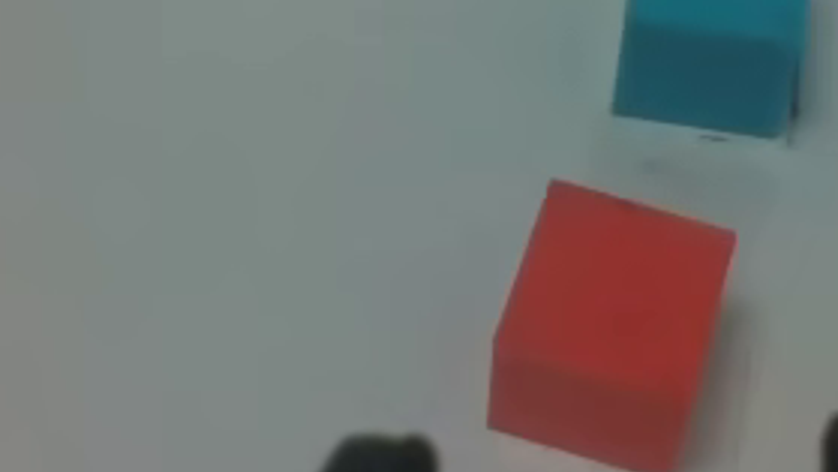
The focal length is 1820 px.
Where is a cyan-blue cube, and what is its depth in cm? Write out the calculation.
Pixel: (716, 7)
Opposite edges: (629, 0), (808, 25)
Span in pixels = √((808 - 629)² + (25 - 0)²) = 181 px
True span ≈ 4.0 cm
Distance = focal length × true span / span in pixels = 1820 × 4.0 / 181 = 40.2 cm
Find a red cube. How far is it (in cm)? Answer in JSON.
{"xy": [614, 326], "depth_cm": 36.4}
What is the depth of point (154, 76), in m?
0.435
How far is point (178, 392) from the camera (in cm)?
38.5
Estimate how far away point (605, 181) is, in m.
0.427
